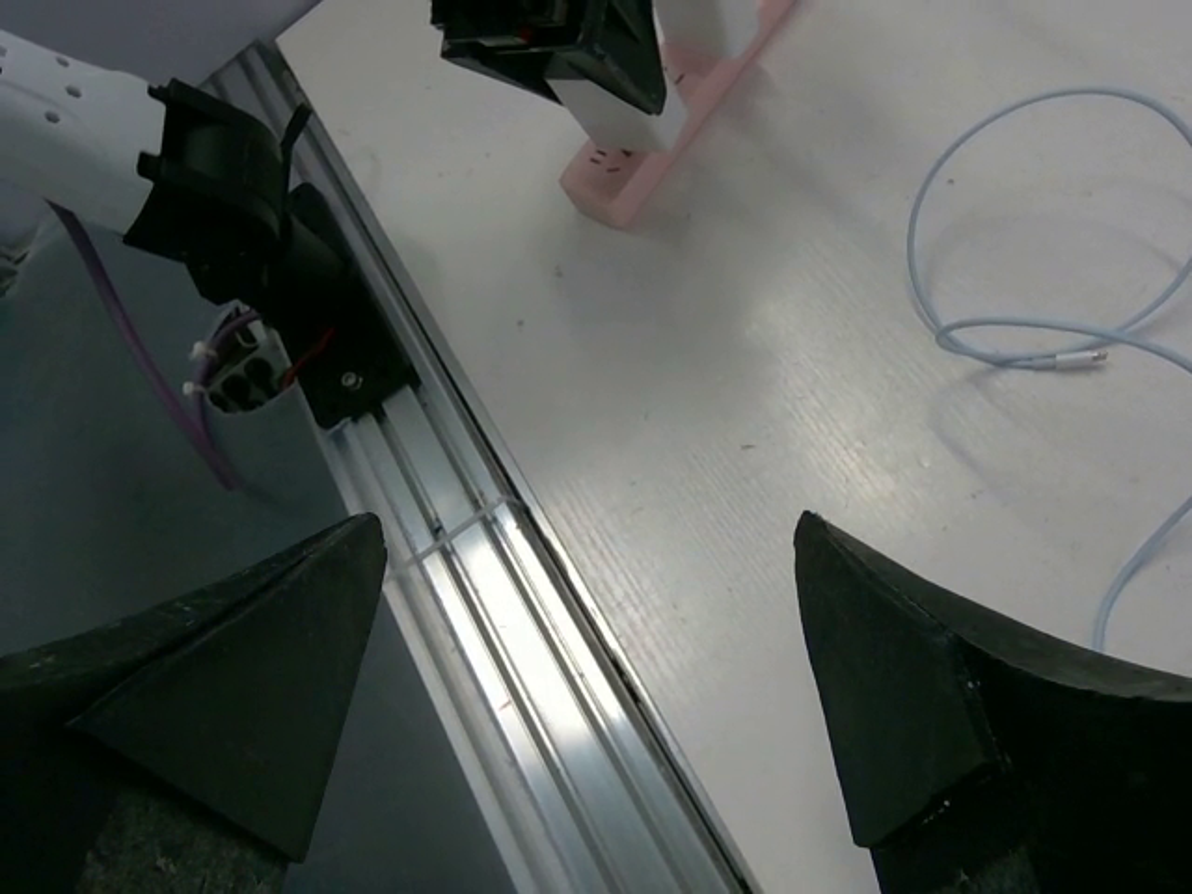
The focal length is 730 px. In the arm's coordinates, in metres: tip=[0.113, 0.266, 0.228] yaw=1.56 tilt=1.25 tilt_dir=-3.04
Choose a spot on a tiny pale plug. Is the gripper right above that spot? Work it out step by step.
Tiny pale plug: at (1079, 354)
Spot straight below the gripper: (760, 638)
Error right in the picture ≈ 0.156 m
Error up in the picture ≈ 0.122 m
Picture right, in the arm's axes = (cos(yaw), sin(yaw)) = (cos(1.56), sin(1.56)) = (0.011, 1.000)
Picture up, in the arm's axes = (-sin(yaw), cos(yaw)) = (-1.000, 0.011)
Move = error right × picture right + error up × picture up = 0.156 × (0.011, 1.000) + 0.122 × (-1.000, 0.011) = (-0.120, 0.157) m
New position = tip + move = (0.113, 0.266) + (-0.120, 0.157) = (-0.007, 0.423) m
Distance to move = √((-0.120)² + 0.157²) = 0.198 m
Lined up (within 0.02 m)? 0.198 ≥ 0.02, so no
